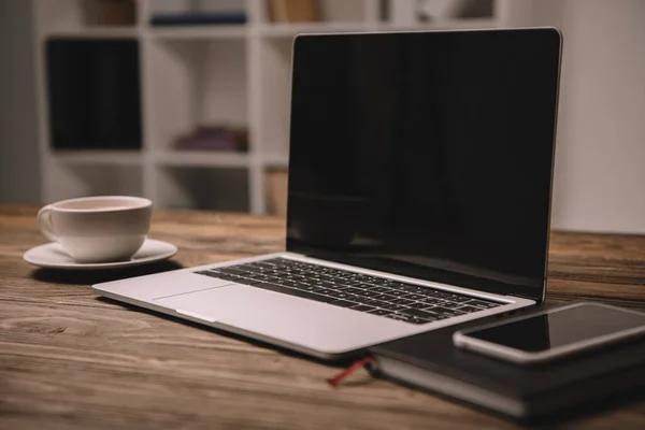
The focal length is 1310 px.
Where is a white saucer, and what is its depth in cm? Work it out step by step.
Location: (67, 261)
Endpoints: (25, 259), (176, 252)
Apparent span = sqrt((176 - 25)^2 + (259 - 252)^2) = 151 px
Physical span: about 14.5 cm
Distance from the camera = focal length * physical span / apparent span = 1310 * 14.5 / 151 = 125.8 cm
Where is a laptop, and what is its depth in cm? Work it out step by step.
Location: (393, 196)
Endpoints: (229, 331), (558, 57)
Apparent span = sqrt((558 - 229)^2 + (331 - 57)^2) = 428 px
Physical span: about 36.3 cm
Distance from the camera = focal length * physical span / apparent span = 1310 * 36.3 / 428 = 111.1 cm
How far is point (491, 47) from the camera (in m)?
1.08
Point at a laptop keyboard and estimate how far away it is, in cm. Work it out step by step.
Location: (352, 290)
Endpoints: (199, 271), (498, 305)
Apparent span = sqrt((498 - 199)^2 + (305 - 271)^2) = 301 px
Physical span: about 24.7 cm
Distance from the camera = focal length * physical span / apparent span = 1310 * 24.7 / 301 = 107.5 cm
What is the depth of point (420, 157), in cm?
113.7
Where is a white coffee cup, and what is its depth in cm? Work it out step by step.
Location: (98, 226)
Endpoints: (39, 226), (149, 226)
Apparent span = 149 - 39 = 110 px
Physical span: about 10.2 cm
Distance from the camera = focal length * physical span / apparent span = 1310 * 10.2 / 110 = 121.5 cm
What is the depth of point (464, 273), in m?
1.10
